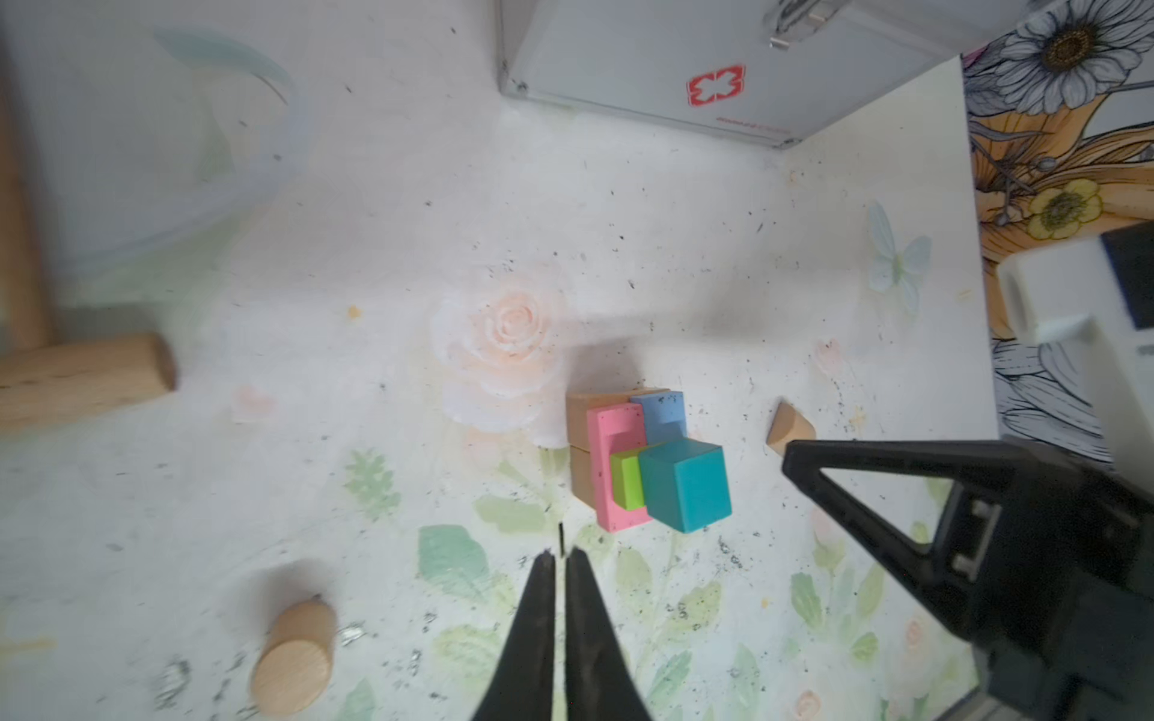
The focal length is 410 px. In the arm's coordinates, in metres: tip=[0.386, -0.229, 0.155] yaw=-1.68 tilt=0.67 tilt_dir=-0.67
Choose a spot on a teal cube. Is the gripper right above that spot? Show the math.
Teal cube: at (686, 484)
Spot straight below the gripper: (458, 468)
Gap right in the picture ≈ 0.085 m
Gap up in the picture ≈ 0.000 m
Picture right, in the arm's axes = (cos(yaw), sin(yaw)) = (cos(-1.68), sin(-1.68)) = (-0.109, -0.994)
Picture up, in the arm's axes = (-sin(yaw), cos(yaw)) = (0.994, -0.109)
Move = gap right × picture right + gap up × picture up = 0.085 × (-0.109, -0.994) + 0.000 × (0.994, -0.109) = (-0.009, -0.084) m
Target = tip + move = (0.386, -0.229) + (-0.009, -0.084) = (0.377, -0.313) m
Length of the move = √((-0.009)² + (-0.084)²) = 0.084 m
Lined up (within 0.02 m)? 0.084 ≥ 0.02, so no
